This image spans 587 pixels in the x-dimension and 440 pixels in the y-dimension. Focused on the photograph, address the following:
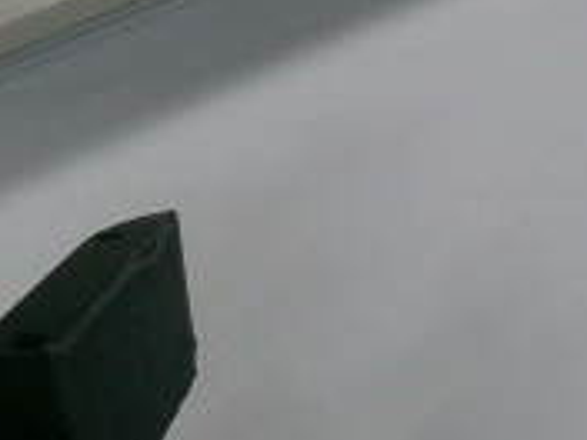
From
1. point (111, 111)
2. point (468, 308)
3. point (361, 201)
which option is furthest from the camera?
point (111, 111)

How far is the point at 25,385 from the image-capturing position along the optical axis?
0.07 meters

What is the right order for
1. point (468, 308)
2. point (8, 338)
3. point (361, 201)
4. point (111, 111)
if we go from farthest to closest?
point (111, 111) → point (361, 201) → point (468, 308) → point (8, 338)

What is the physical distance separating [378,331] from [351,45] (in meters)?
0.10

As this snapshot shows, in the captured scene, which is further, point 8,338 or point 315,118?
point 315,118

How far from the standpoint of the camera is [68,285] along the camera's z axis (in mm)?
87

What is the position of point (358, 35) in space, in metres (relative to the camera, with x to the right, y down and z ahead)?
(0.022, -0.060, 0.239)

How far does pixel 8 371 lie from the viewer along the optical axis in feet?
0.24

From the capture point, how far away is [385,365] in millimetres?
173

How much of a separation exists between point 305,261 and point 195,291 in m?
0.03

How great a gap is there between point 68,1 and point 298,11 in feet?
0.23

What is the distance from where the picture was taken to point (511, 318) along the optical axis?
0.585 ft

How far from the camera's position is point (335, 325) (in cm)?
18.0

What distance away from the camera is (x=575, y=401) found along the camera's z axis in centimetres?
16.4

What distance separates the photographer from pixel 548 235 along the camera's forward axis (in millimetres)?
192

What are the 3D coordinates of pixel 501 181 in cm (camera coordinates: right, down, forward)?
(6.0, -1.1, 20.3)

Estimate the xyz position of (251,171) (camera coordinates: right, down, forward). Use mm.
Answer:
(-11, -13, 210)

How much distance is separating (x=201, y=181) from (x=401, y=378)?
0.08 meters

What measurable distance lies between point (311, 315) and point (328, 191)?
39 mm

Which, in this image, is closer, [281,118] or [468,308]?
[468,308]

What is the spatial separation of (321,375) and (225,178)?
0.216 feet

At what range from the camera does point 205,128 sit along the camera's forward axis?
220mm

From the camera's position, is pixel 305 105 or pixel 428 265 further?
pixel 305 105
